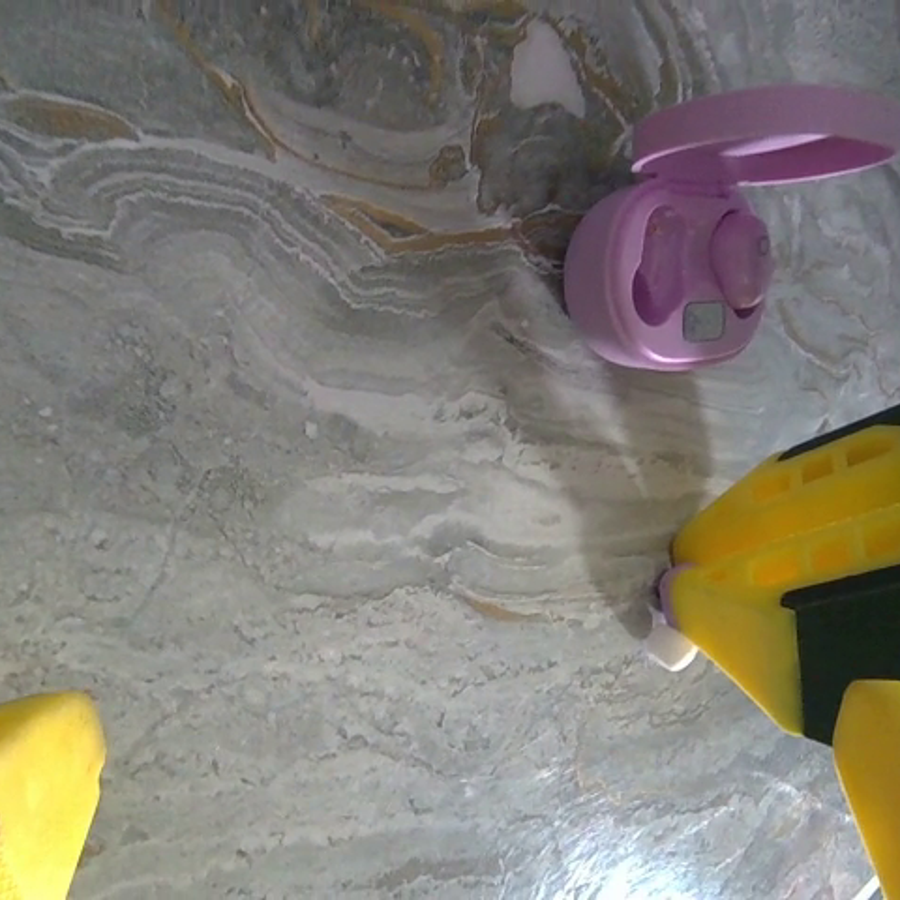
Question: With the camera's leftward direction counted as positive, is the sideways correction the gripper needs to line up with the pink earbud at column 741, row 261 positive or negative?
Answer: negative

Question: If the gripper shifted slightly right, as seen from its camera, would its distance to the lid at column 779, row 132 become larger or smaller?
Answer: smaller

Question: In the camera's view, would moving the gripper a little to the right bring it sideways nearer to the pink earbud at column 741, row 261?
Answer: yes

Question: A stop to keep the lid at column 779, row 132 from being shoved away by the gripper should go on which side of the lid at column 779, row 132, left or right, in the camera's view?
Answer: right

